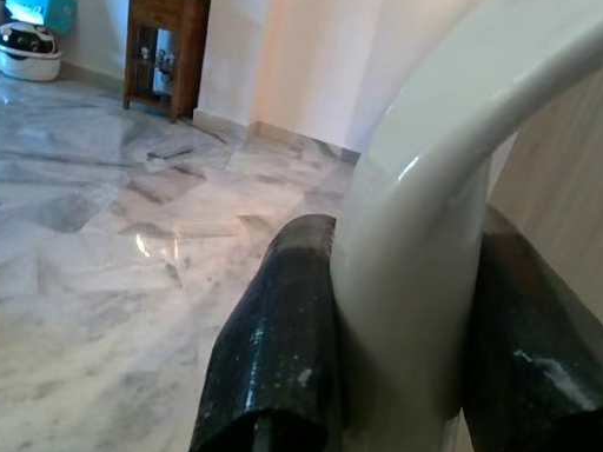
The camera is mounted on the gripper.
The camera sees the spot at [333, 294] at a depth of 6.6 centimeters.
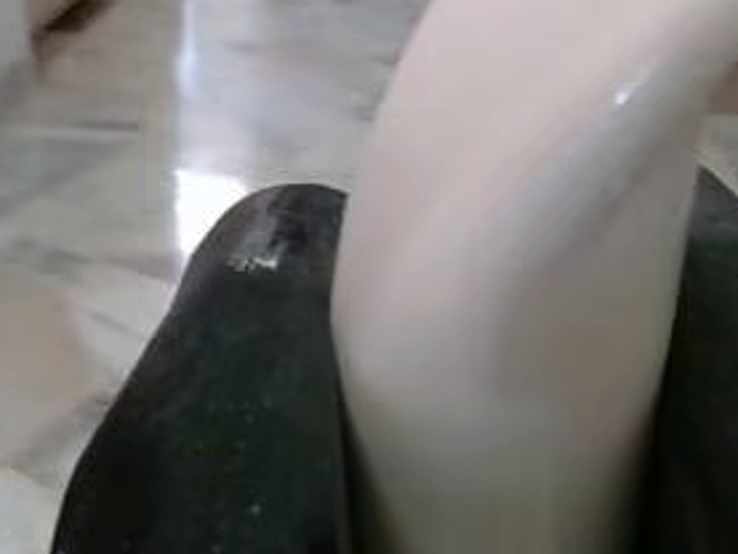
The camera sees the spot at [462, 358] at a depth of 5.9 centimeters.
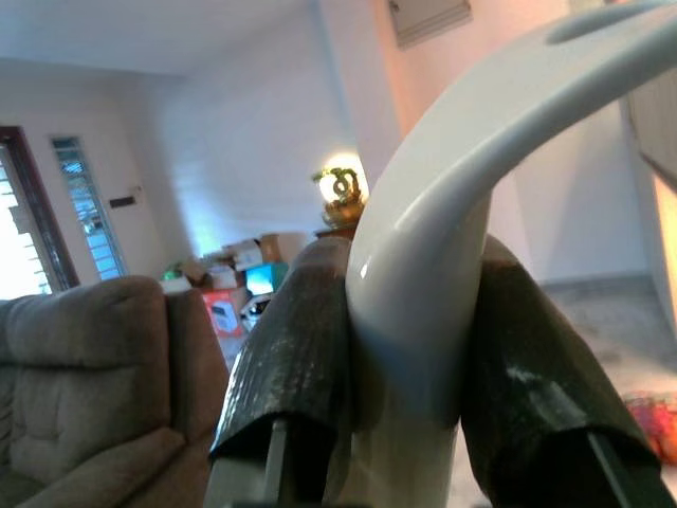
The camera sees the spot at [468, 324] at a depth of 6.5 centimeters.
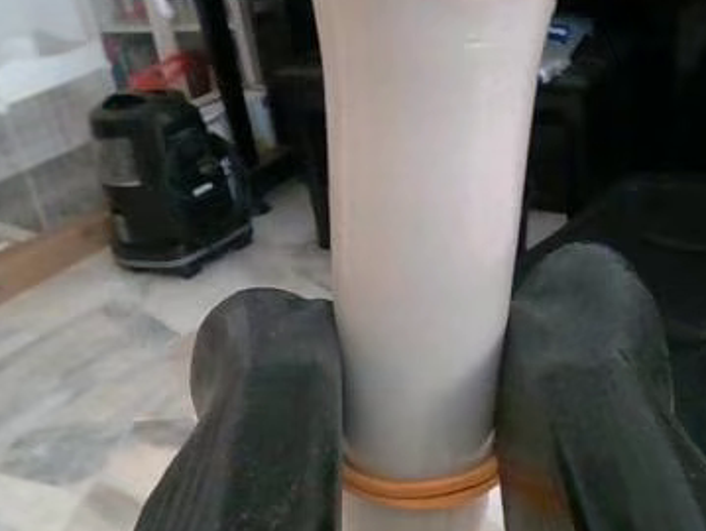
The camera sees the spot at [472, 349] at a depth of 8.8 centimeters.
